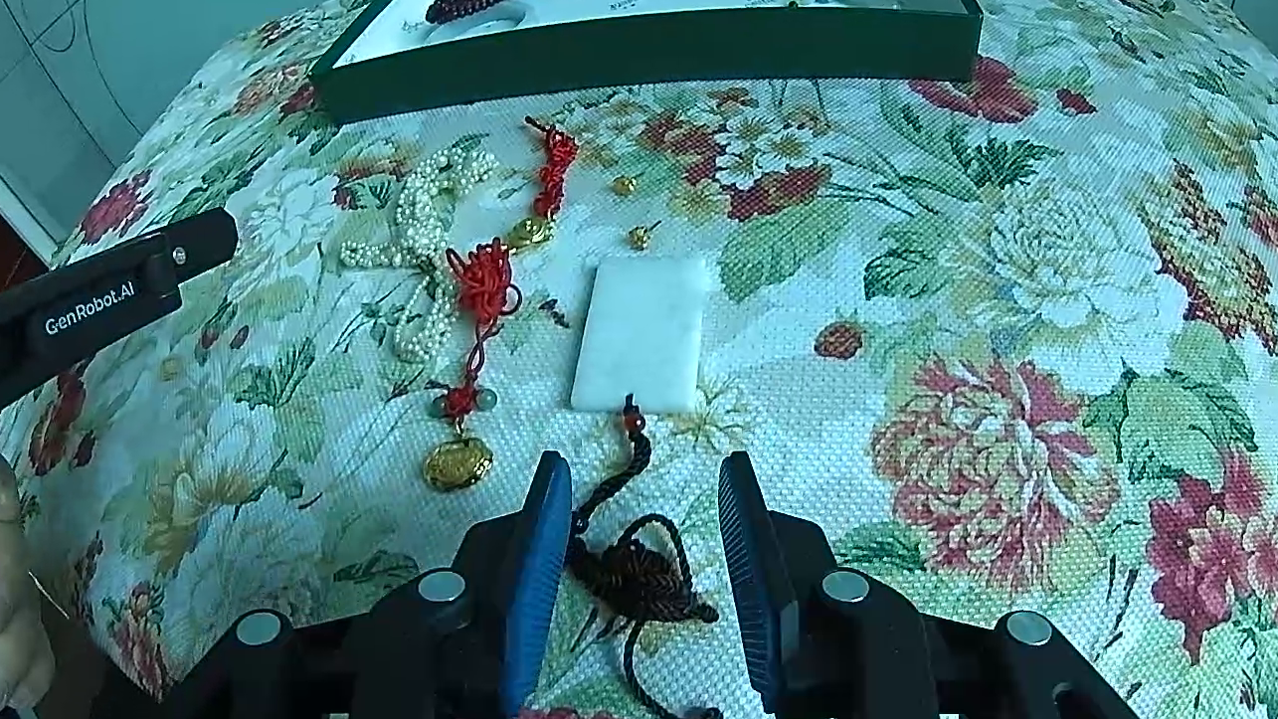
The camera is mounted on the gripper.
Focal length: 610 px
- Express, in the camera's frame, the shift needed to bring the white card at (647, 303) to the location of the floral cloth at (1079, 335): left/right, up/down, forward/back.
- 13.6 centimetres right; 1.0 centimetres down; 3.1 centimetres back
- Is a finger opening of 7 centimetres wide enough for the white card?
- yes
